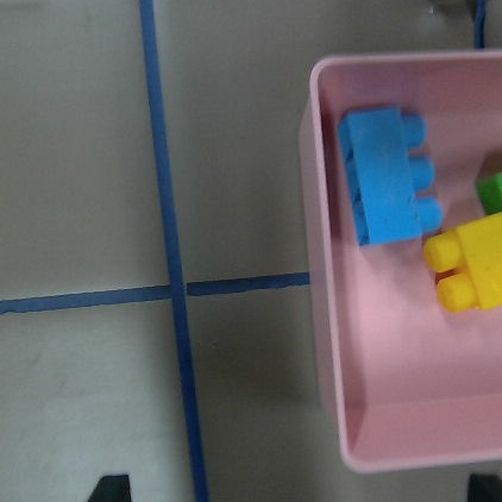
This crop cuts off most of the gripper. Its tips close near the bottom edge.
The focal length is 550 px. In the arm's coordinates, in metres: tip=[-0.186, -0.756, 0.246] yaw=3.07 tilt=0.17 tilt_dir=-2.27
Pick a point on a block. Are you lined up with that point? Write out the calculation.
Block: at (377, 138)
Spot straight below the gripper: (245, 369)
Gap right in the image: about 0.091 m
Gap up in the image: about 0.162 m
Image right, in the arm's axes = (cos(yaw), sin(yaw)) = (cos(3.07), sin(3.07)) = (-0.997, 0.072)
Image up, in the arm's axes = (-sin(yaw), cos(yaw)) = (-0.072, -0.997)
Move = gap right * image right + gap up * image up = 0.091 * (-0.997, 0.072) + 0.162 * (-0.072, -0.997) = (-0.102, -0.155) m
Goal = tip + move = (-0.186, -0.756) + (-0.102, -0.155) = (-0.288, -0.911) m
Distance to move = sqrt((-0.102)^2 + (-0.155)^2) = 0.186 m
Lined up (within 0.02 m)? 0.186 >= 0.02, so no
